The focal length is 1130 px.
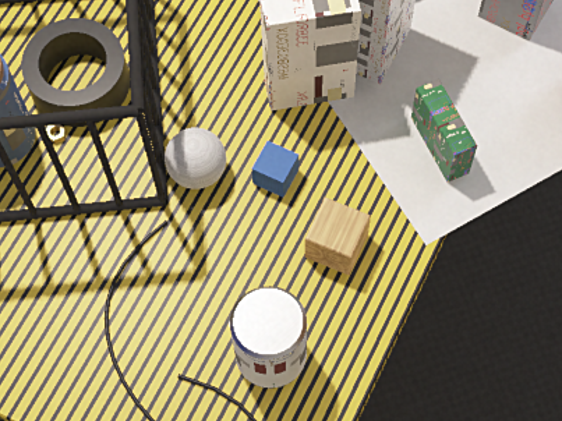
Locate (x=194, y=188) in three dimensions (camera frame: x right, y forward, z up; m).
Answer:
(-0.094, 1.226, 0.023)

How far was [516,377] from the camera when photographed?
2.04 m

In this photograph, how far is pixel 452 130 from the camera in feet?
3.93

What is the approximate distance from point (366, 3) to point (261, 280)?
1.025 feet

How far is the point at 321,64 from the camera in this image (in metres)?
1.22

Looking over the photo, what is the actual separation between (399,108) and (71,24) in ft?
1.26

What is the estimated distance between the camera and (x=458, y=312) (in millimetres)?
2098

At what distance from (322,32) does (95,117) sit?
0.26 m

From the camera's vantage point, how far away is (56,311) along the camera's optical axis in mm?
1195

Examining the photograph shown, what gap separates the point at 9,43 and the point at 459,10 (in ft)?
1.75

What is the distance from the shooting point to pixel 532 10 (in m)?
1.27

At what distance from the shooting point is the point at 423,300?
2109mm

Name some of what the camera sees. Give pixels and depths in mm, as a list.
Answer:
- can (269,336): 1065 mm
- box (442,130): 1199 mm

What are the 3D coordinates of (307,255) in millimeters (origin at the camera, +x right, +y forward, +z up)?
(28, 1207, -49)

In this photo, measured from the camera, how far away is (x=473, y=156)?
1.21m
